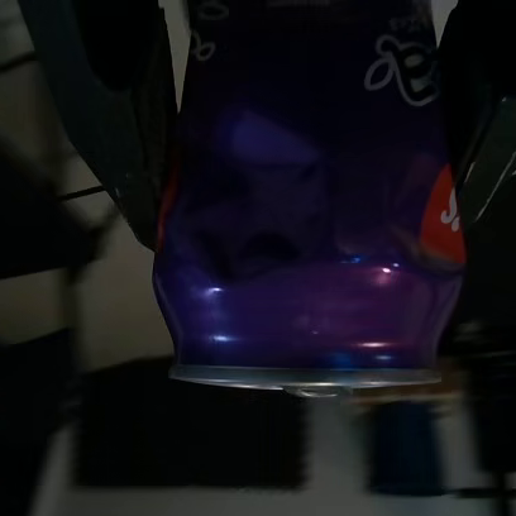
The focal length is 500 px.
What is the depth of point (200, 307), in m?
0.069
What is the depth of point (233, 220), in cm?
6.7
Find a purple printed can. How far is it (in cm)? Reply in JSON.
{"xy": [309, 259], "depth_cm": 6.4}
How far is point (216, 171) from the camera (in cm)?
6.9
